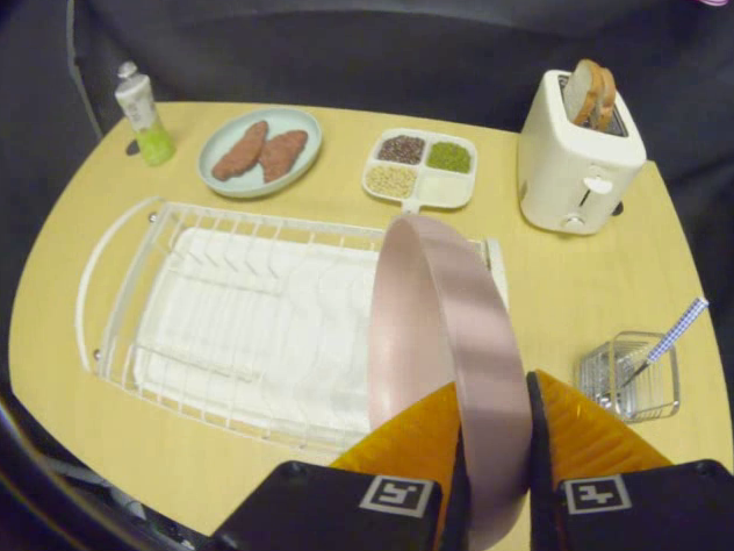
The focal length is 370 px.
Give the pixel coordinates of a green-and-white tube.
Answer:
(143,114)

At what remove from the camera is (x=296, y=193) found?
1.776ft

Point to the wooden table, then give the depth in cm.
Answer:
[563, 293], 41.6 cm

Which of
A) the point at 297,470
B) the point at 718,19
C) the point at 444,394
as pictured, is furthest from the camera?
the point at 718,19

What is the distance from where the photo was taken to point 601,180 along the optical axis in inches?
13.89

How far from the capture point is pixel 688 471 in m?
0.050

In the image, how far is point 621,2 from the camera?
0.324m

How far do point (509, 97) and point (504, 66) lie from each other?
71mm

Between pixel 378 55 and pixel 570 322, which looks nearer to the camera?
pixel 570 322

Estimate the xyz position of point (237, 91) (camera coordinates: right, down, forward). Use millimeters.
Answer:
(-315, -412, 671)

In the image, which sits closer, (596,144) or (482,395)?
(482,395)

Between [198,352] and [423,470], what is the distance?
394mm

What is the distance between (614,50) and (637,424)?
2.184 feet

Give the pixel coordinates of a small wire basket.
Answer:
[633, 378]

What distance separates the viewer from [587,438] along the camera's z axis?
0.281ft

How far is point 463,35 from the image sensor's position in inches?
18.78

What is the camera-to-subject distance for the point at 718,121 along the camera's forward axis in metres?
0.443

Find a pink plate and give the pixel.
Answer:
[436, 329]

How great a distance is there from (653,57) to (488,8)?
31.6 centimetres

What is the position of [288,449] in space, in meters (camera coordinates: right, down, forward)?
(-0.101, 0.207, 0.351)

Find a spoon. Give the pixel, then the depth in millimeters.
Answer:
(673, 336), 237 millimeters

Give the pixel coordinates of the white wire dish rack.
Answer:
(215, 329)

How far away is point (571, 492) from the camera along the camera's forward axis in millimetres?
60
